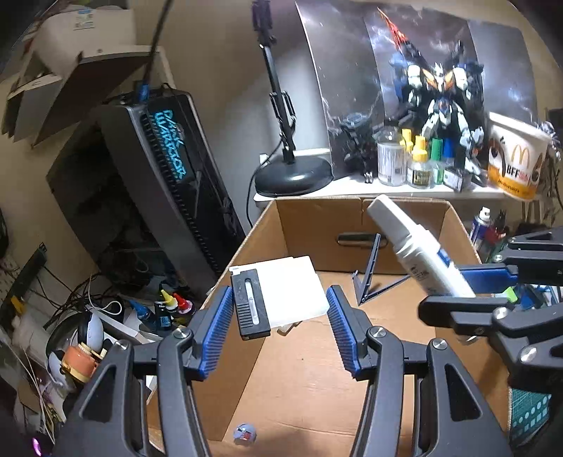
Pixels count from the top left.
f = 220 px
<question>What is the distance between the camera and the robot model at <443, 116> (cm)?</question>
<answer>Looking through the camera, the robot model at <443, 116> is about 24.8 centimetres away.</answer>
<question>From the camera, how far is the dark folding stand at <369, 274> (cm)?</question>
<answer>Relative to the camera, the dark folding stand at <369, 274> sits at a depth of 30.2 centimetres.</answer>
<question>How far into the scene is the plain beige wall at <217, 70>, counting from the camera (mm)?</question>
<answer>The camera is separated from the plain beige wall at <217, 70> by 369 millimetres.</answer>
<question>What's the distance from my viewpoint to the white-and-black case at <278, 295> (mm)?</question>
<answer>The range from the camera to the white-and-black case at <278, 295> is 117 millimetres.</answer>
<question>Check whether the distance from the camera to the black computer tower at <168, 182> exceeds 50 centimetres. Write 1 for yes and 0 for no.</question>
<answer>0</answer>
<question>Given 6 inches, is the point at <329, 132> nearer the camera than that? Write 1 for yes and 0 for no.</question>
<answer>0</answer>
